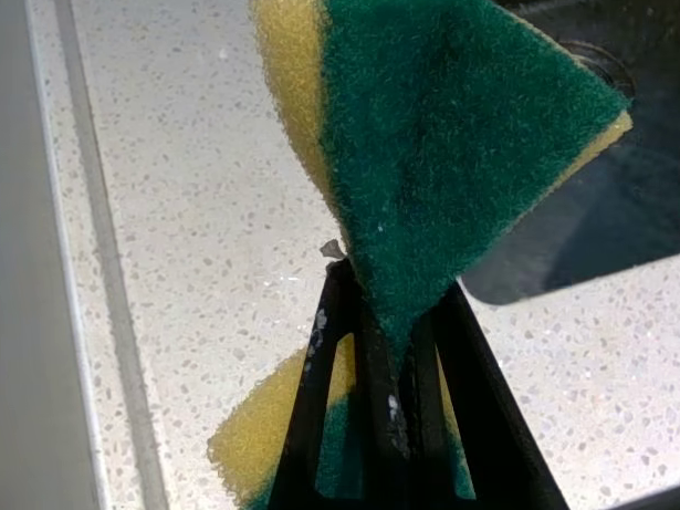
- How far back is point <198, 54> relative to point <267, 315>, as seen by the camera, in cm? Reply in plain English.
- 8.2 cm farther.
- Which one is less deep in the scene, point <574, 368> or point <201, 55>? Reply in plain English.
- Point <574, 368>, by the look of it.
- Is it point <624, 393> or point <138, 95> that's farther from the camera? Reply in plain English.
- Point <138, 95> is further.
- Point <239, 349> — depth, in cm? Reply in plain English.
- 34.2 cm from the camera.
